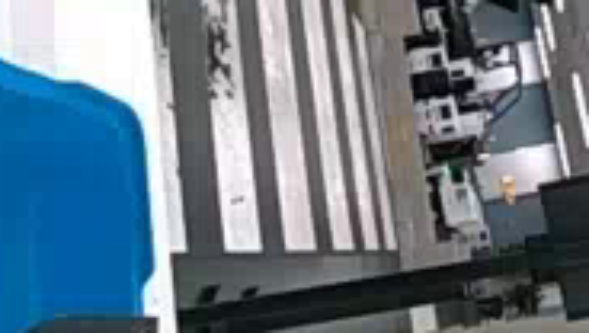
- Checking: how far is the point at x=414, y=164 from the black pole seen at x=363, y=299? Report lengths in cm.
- about 549.3 cm
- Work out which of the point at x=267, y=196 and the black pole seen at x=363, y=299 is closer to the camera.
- the black pole seen at x=363, y=299
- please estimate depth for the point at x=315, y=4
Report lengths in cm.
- about 489.1 cm
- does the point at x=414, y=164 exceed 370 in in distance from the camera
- no
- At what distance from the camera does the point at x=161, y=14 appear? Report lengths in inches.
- about 100.6 in
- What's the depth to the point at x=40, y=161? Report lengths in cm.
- about 49.7 cm
